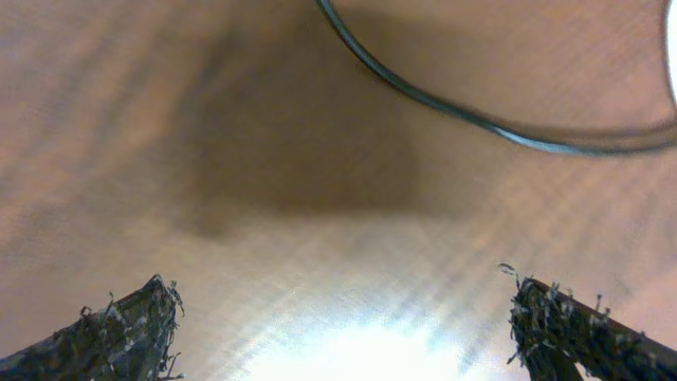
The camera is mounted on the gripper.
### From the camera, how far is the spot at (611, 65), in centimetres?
15.5

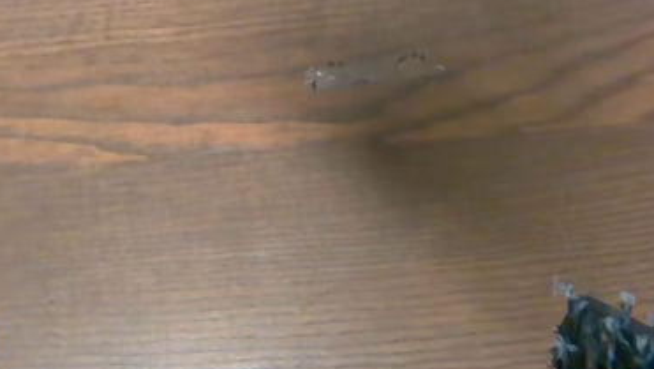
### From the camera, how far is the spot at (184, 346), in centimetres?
30.4

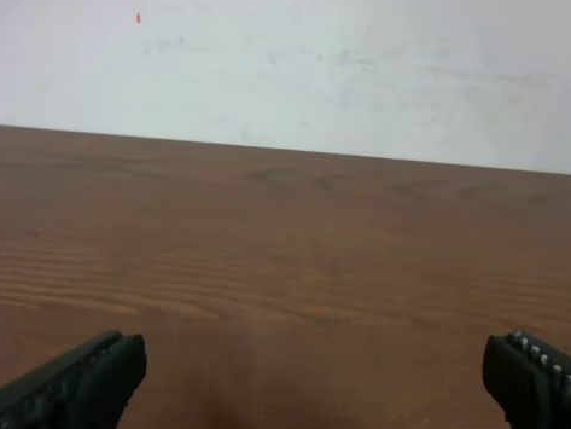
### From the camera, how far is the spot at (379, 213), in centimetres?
46.7

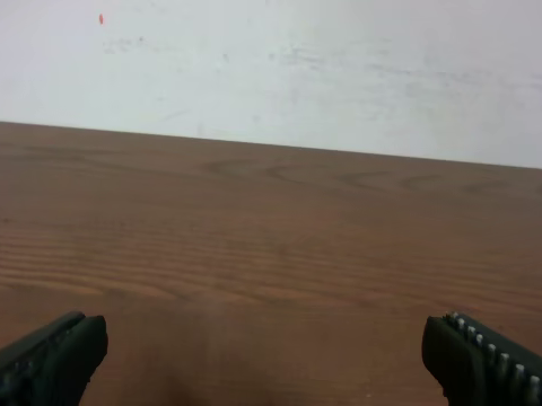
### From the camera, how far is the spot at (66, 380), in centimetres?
7.8

